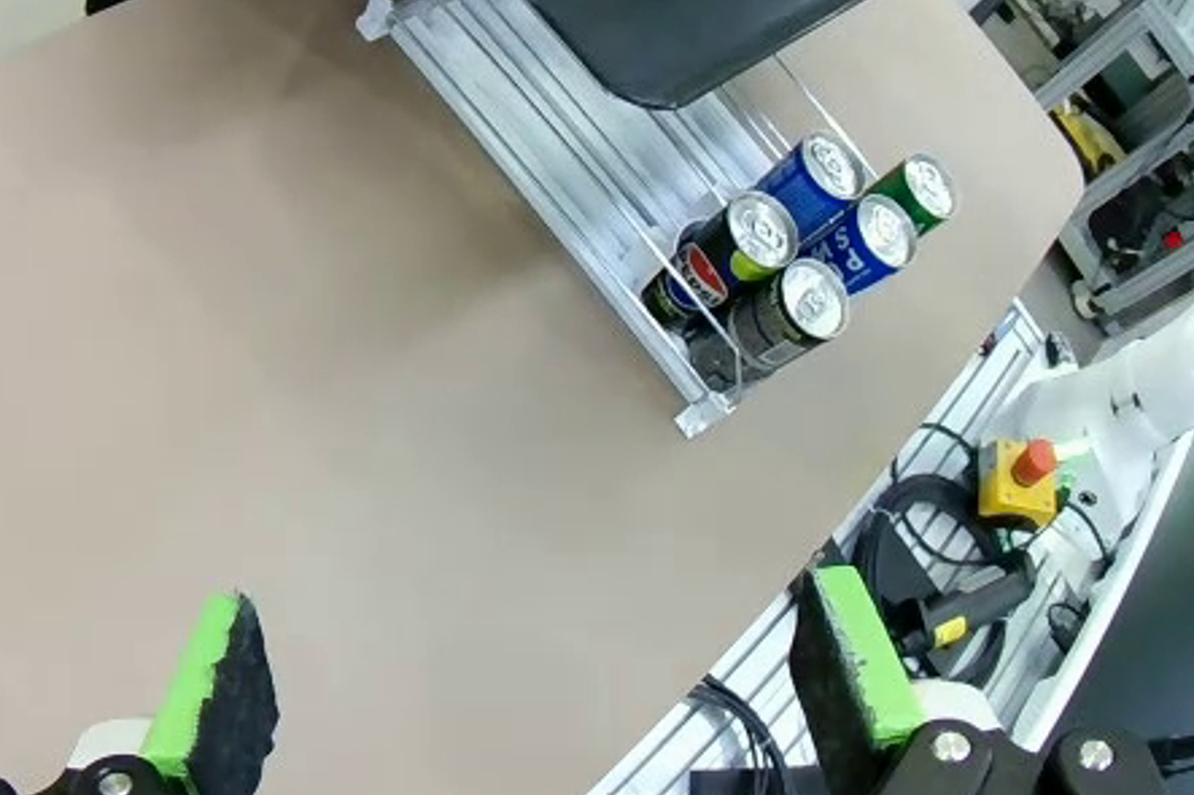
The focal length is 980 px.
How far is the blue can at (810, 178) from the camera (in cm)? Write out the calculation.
Actual size ≈ 4.8 cm
Edges: (790, 154), (839, 212)
Size in pixels = √((839 − 790)² + (212 − 154)²) = 76 px
Distance = focal length × actual size ÷ size in pixels = 980 × 4.8 ÷ 76 = 61.9 cm
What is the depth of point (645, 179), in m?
0.71
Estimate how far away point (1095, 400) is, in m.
0.86
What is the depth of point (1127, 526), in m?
0.90
